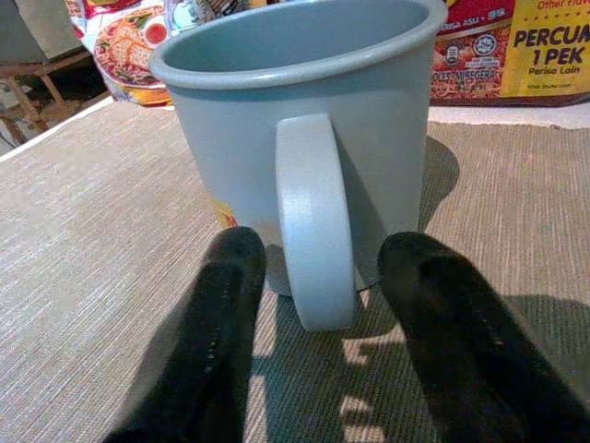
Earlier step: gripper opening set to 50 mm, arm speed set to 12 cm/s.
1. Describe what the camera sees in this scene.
Two dark gripper fingers reach in from the bottom, on either side of the handle of a grey-blue mug. The mug stands on a beige, finely ribbed cloth. Colourful food packets stand behind it, and something wooden is partly visible at the far left.
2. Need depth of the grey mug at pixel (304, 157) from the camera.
Around 3.1 inches.
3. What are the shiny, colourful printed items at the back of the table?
Food packets
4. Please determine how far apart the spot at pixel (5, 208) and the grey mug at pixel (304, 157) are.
Around 8.5 inches.
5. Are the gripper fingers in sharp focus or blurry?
Blurry, especially toward the bottom
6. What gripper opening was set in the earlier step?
The gripper opening was set to 50 mm.
